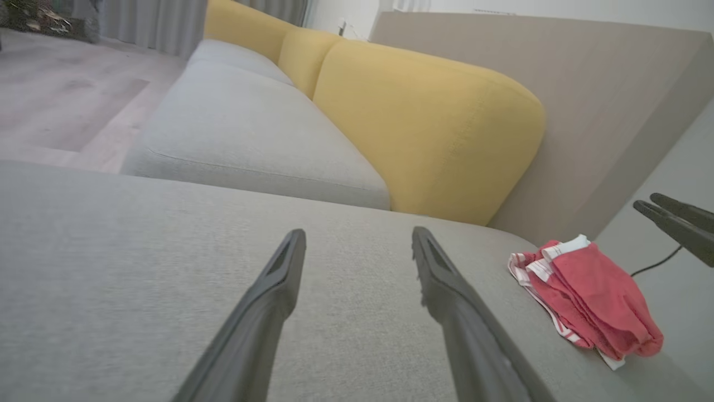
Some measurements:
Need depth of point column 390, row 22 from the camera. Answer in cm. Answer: It's about 149.3 centimetres away.
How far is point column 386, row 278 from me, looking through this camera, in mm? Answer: It's about 299 millimetres away.
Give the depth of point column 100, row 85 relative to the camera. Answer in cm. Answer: That's 146.5 centimetres.
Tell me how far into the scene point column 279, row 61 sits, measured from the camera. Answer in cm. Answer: Depth: 235.5 centimetres.
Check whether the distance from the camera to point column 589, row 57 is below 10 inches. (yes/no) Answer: no
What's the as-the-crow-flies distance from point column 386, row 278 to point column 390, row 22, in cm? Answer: Roughly 165.5 centimetres.
